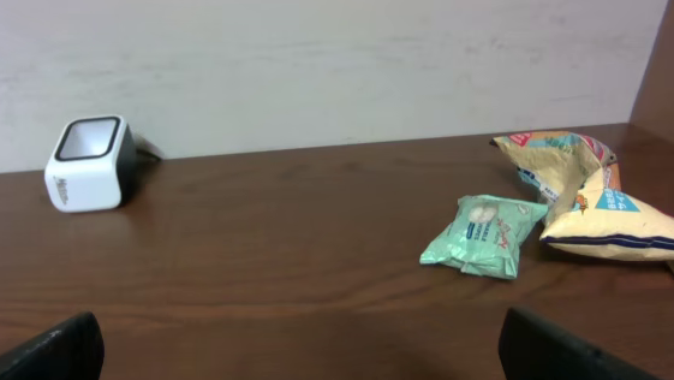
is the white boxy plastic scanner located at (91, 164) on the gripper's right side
Nope.
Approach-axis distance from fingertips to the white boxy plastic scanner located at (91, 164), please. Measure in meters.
0.367 meters.
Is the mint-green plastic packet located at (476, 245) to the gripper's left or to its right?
Right.
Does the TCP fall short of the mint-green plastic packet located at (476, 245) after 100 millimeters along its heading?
Yep.
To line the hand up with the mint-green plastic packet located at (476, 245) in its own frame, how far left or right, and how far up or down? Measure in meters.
Right 0.160 meters, down 0.106 meters.
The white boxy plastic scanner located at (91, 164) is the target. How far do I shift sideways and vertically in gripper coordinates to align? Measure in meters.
Left 0.245 meters, down 0.075 meters.
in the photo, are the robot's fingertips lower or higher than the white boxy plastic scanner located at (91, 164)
Lower.
